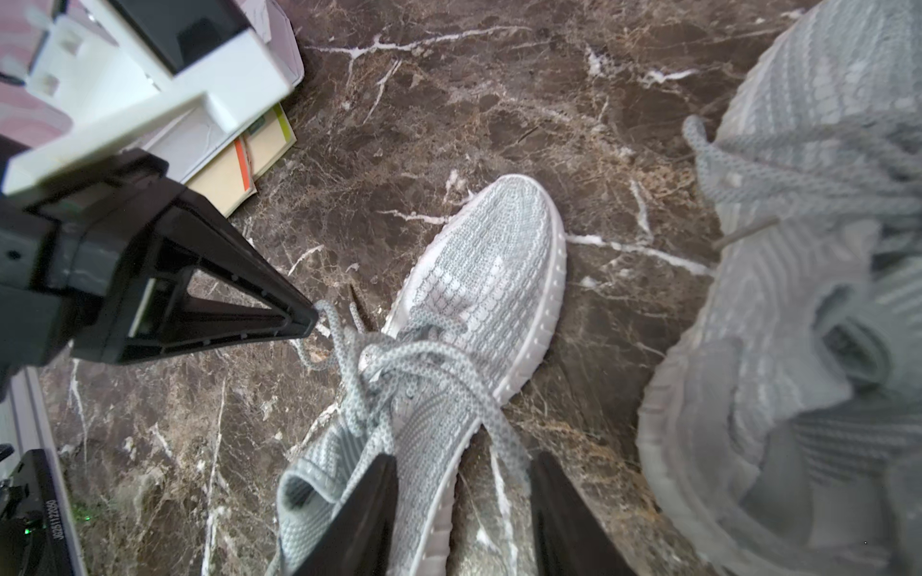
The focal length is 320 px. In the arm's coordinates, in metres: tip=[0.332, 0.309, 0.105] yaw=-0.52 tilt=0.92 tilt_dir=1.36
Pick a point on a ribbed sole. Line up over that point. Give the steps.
Ribbed sole: pixel (430, 557)
Where the gripper would land: (522, 455)
Offset right in the image ≈ -0.040 m
Offset up in the image ≈ -0.039 m
Image right, in the arm's axes = (cos(yaw), sin(yaw)) = (cos(-0.52), sin(-0.52)) = (0.868, -0.497)
Image up, in the arm's axes = (-sin(yaw), cos(yaw)) = (0.497, 0.868)
Move = offset right × image right + offset up × image up = -0.040 × (0.868, -0.497) + (-0.039) × (0.497, 0.868) = (-0.054, -0.014) m
Target = tip + move = (0.332, 0.309) + (-0.054, -0.014) = (0.278, 0.295) m
Length of the move = √((-0.054)² + (-0.014)²) = 0.056 m
Already lined up (within 0.02 m)? 0.056 ≥ 0.02, so no
